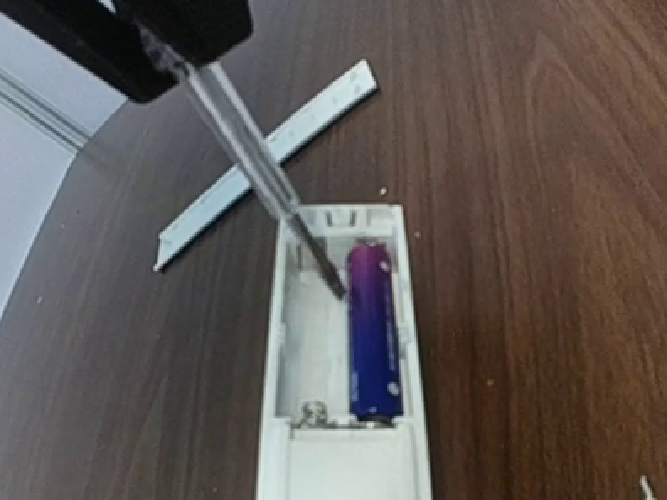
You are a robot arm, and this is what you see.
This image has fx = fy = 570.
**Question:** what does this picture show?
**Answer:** a tool with a clear shaft and dark tip is reaching into an open white battery compartment that holds one purple and blue battery, on a dark wood-grain surface.

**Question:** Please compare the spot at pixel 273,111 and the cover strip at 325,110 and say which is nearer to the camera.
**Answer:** The cover strip at 325,110

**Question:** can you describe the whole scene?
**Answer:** a white plastic device lies on a dark brown wood-grain surface with its battery compartment open, one slot filled by a purple-to-blue battery and the other empty. a tool with a see-through shaft and a dark tip comes down from black gripper parts at the top left and points into the compartment. a long pale strip lies diagonally behind it, and a light-coloured area shows at the left edge.

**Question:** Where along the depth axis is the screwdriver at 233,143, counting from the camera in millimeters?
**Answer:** 103 millimetres

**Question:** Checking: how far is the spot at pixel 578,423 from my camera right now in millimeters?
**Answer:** 107 millimetres

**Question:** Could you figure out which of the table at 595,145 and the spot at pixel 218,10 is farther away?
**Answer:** The table at 595,145

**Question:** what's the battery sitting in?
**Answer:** it's in the open compartment of a white plastic device.

